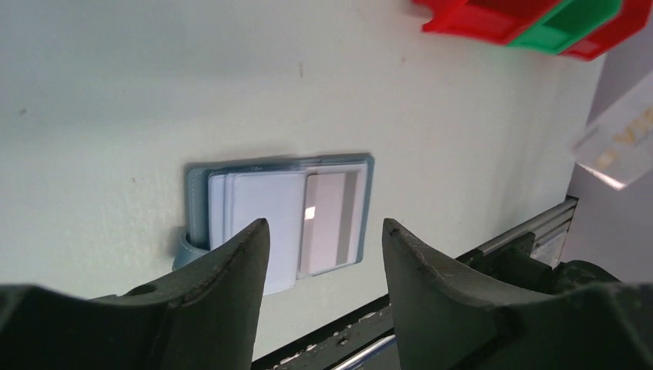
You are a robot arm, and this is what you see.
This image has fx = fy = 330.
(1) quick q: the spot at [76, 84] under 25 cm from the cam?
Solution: yes
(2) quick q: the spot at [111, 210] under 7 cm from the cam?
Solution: no
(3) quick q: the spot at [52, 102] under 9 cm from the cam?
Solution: no
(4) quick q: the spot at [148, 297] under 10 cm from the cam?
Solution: yes
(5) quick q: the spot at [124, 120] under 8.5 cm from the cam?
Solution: no
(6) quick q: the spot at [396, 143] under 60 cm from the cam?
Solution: yes
